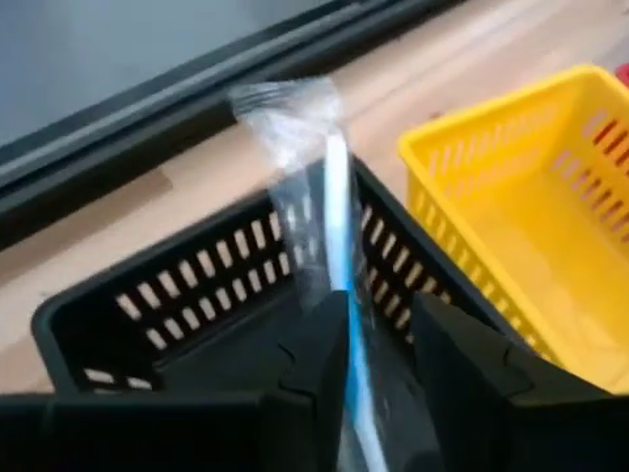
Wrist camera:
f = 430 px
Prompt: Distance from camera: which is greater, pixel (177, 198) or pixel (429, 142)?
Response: pixel (177, 198)

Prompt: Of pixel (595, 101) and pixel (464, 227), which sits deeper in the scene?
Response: pixel (595, 101)

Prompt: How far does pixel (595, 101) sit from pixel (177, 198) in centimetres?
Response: approximately 19.7 cm

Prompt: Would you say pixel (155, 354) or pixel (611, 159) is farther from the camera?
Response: pixel (611, 159)

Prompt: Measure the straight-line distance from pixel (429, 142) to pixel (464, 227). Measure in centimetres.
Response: approximately 4.2 cm

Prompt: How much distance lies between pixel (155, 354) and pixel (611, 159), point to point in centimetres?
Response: approximately 21.1 cm

